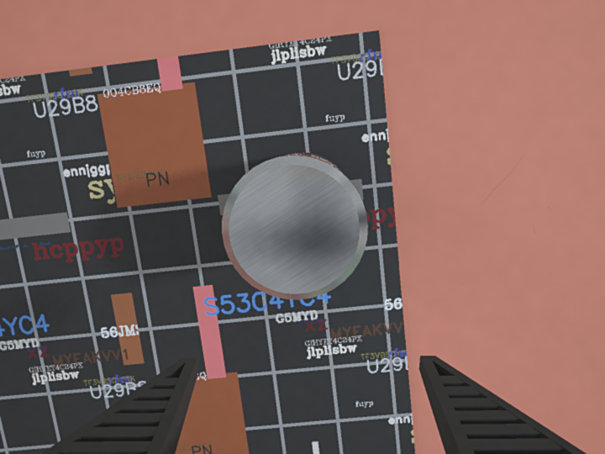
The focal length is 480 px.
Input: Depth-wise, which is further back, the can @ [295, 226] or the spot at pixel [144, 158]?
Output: The spot at pixel [144, 158].
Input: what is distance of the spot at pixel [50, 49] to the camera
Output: 32 centimeters.
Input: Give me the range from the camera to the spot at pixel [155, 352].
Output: 35 centimeters.
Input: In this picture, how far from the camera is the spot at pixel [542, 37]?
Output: 31 centimeters.
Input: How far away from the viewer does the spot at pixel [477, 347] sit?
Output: 35 centimeters.
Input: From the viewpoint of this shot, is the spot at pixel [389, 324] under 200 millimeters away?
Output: No.
